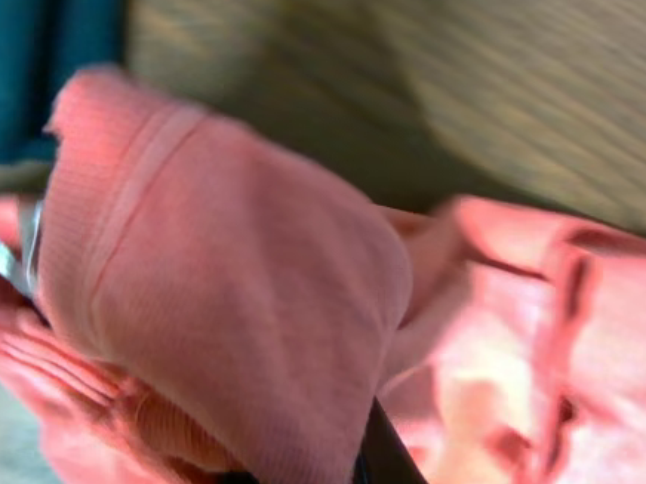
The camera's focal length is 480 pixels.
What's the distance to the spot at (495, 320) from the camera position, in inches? The depth is 9.4 in.
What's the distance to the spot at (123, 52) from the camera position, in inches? The depth is 8.8 in.
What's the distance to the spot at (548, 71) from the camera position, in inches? The depth is 10.2 in.
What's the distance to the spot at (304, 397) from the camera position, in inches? The depth is 2.8 in.
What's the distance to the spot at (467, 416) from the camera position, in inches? The depth is 9.6 in.
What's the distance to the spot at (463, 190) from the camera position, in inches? The depth is 10.2 in.
